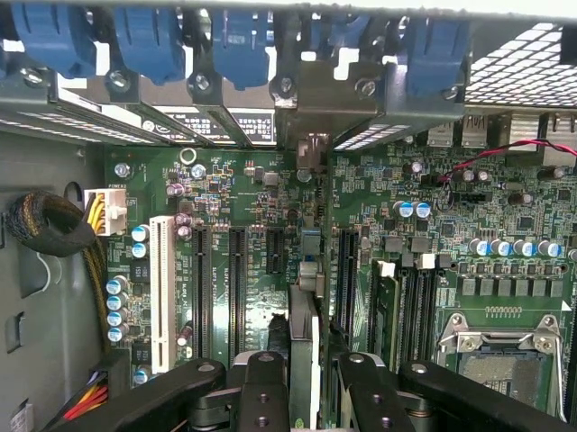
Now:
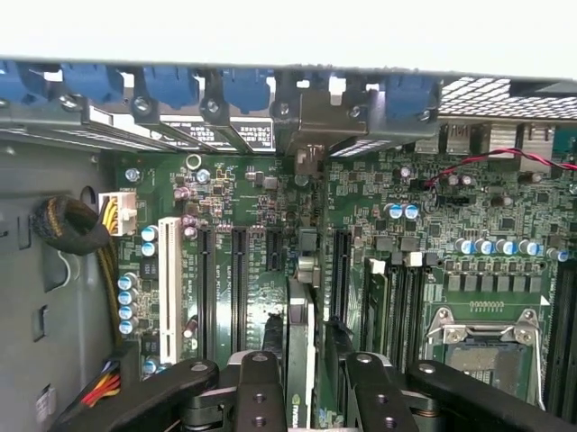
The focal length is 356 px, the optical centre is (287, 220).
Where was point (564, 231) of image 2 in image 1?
out of view
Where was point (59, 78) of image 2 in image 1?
[21, 48]
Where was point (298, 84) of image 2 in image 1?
[303, 55]
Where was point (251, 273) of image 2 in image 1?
[250, 276]
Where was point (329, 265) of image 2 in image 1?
[334, 268]
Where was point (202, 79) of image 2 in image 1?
[189, 49]
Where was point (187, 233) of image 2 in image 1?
[180, 233]
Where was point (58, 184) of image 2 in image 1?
[37, 179]
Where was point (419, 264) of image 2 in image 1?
[432, 266]
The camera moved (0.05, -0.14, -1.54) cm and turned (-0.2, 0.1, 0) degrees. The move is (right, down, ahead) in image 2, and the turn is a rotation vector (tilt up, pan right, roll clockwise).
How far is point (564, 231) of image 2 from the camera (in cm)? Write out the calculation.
In image 1: out of view, so can't triangulate
Depth ≈ 22.0 cm
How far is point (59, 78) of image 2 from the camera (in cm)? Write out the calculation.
In image 1: (21, 48)
Lens distortion: small
With the camera's turn undone = (21, 48) rotated by (0.2, -0.1, 0) degrees = (20, 46)
Parallax in x = 20 - 59 = -39 px
Pixels from centre = 20 - 287 = -267 px
Depth = (focal length · move right - pixels from centre · move ahead) / parallax = (356 · 0.05 - (-267) · (-1.54)) / (-39) = (17.8 - 411.18) / (-39) = -393.38 / (-39) = 10.1 cm
